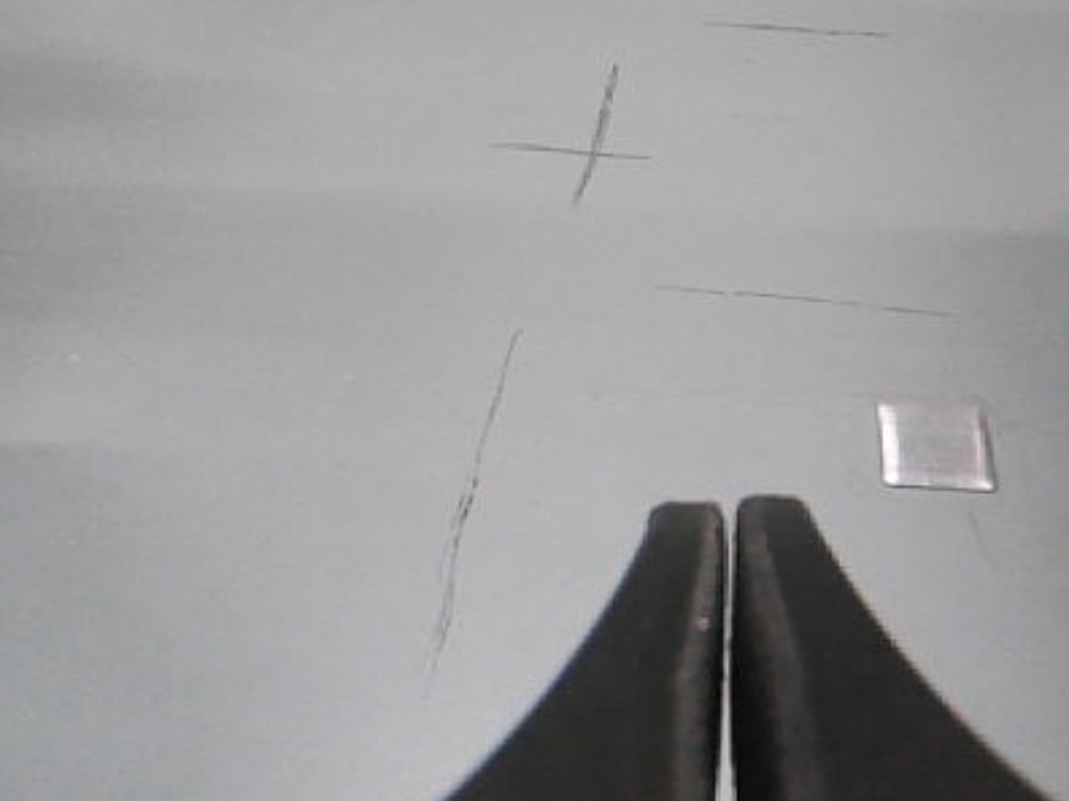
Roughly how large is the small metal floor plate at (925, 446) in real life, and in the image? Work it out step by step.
Real size ~ 11.6 cm
Edge pixels: (881, 446), (989, 446)
Size in pixels = 989 - 881 = 108 px
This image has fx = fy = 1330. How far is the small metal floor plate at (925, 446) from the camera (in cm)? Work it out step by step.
Depth = focal length * real size / size in pixels = 1330 * 11.6 / 108 = 142.9 cm
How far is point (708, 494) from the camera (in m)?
1.35
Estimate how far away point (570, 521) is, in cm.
132.0
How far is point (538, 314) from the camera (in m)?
1.58
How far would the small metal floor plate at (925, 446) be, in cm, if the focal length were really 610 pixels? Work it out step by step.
Depth = focal length * real size / size in pixels = 610 * 11.6 / 108 = 65.5 cm
